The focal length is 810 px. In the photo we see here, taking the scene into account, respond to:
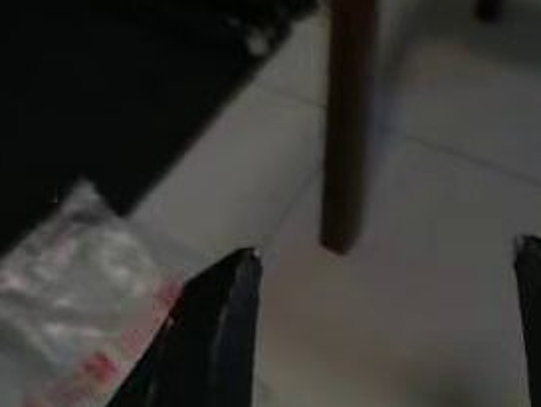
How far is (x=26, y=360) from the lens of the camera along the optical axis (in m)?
0.827

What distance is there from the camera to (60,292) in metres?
0.954

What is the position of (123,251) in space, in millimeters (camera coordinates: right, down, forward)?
(-176, 57, 997)

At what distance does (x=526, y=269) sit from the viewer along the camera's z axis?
0.357 ft

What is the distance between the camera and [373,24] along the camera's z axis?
0.819 m

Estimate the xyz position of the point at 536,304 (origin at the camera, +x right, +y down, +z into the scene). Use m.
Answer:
(0.034, 0.013, 0.101)

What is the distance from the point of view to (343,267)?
3.484ft

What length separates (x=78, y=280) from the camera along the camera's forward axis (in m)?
0.966

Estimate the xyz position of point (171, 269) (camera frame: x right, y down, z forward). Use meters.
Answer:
(-0.125, 0.083, 1.053)

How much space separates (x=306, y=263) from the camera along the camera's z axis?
1068 mm

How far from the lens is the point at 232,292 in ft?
0.323

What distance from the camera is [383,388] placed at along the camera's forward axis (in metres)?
0.938
